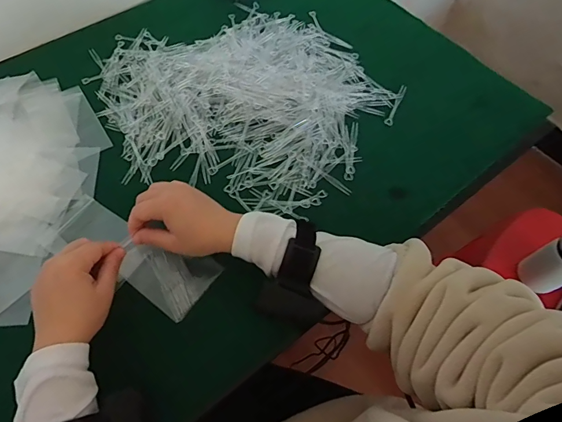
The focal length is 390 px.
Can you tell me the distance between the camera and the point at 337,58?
63.3cm

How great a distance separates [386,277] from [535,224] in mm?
568

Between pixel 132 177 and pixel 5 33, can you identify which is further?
pixel 5 33

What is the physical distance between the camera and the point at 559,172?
4.788ft

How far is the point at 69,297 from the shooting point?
0.355 m

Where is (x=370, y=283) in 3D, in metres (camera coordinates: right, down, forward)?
(0.089, 0.072, 0.398)

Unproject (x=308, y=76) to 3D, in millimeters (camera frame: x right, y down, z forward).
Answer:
(41, -201, 593)

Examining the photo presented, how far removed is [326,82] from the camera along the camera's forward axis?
1.948 ft

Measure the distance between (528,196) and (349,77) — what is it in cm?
116.2

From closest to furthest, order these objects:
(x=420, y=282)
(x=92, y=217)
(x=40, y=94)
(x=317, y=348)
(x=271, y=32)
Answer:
(x=420, y=282), (x=92, y=217), (x=40, y=94), (x=271, y=32), (x=317, y=348)

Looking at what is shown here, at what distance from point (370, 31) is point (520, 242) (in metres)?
0.495

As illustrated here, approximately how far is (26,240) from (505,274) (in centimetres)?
84.9

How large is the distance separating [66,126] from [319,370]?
592 mm

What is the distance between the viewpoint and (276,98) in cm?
56.7

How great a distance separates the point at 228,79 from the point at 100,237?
0.289 m

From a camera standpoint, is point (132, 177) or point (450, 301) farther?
point (132, 177)

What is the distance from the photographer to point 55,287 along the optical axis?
34.8 centimetres

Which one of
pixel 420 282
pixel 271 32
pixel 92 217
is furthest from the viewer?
pixel 271 32

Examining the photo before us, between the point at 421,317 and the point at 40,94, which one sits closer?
the point at 421,317

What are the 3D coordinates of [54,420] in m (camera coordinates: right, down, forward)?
(-0.190, 0.175, 0.322)

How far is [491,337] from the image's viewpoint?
0.308 metres

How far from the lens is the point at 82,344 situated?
354mm

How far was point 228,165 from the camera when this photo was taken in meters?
0.532
